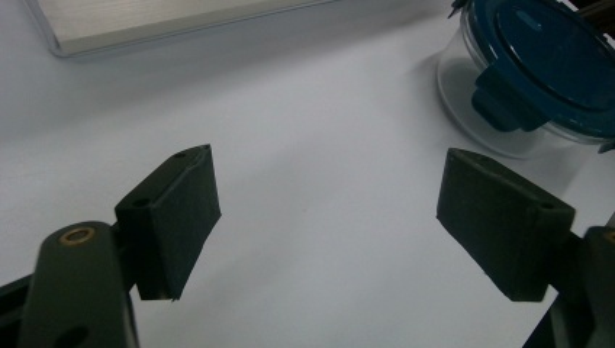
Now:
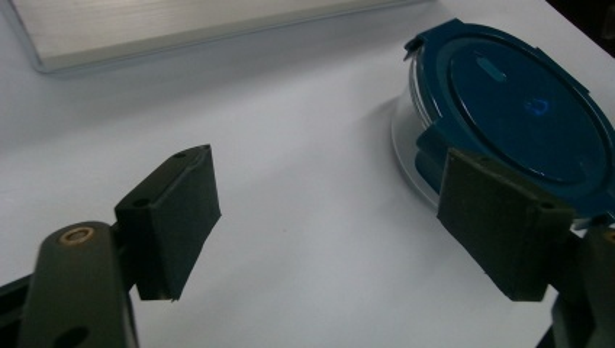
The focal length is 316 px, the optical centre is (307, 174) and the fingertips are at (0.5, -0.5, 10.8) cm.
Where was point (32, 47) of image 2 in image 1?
[49, 30]
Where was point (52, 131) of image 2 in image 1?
[73, 115]
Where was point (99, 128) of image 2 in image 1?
[117, 112]
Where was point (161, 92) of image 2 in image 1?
[176, 76]
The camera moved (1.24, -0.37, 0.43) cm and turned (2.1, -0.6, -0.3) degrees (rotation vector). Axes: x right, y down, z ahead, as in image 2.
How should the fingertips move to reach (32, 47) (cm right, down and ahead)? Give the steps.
In image 1: (49, 30)
Lens distortion: small
Without the rotation = (49, 30) rotated by (-2.1, 0.6, 0.3) degrees = (59, 44)
Shift in x = 59 − 32 = 27 px
Pixels from centre = 59 − 307 = -248 px
Depth = (focal length × move right − pixels from centre × move ahead) / shift = (316 × 1.24 − (-248) × 0.43) / 27 = (391.84 − (-106.64)) / 27 = 498.48 / 27 = 18.5 cm
Right of the camera ≈ -16.3 cm
Down from the camera ≈ -7.5 cm
From the fingertips = (right, down, depth) − fingertips = (-16.3, -7.5, 18.5) − (0.5, -0.5, 10.8) = (-16.8, -7.0, 7.7) cm
Between the fingers? no
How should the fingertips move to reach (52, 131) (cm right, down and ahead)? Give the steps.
In image 1: (73, 115)
Lens distortion: small
Without the rotation = (73, 115) rotated by (-2.1, 0.6, 0.3) degrees = (80, 126)
Shift in x = 80 − 52 = 28 px
Pixels from centre = 80 − 307 = -227 px
Depth = (focal length × move right − pixels from centre × move ahead) / shift = (316 × 1.24 − (-227) × 0.43) / 28 = (391.84 − (-97.61)) / 28 = 489.45 / 28 = 17.5 cm
Right of the camera ≈ -14.3 cm
Down from the camera ≈ -2.4 cm
From the fingertips = (right, down, depth) − fingertips = (-14.3, -2.4, 17.5) − (0.5, -0.5, 10.8) = (-14.8, -1.9, 6.7) cm
Between the fingers? no
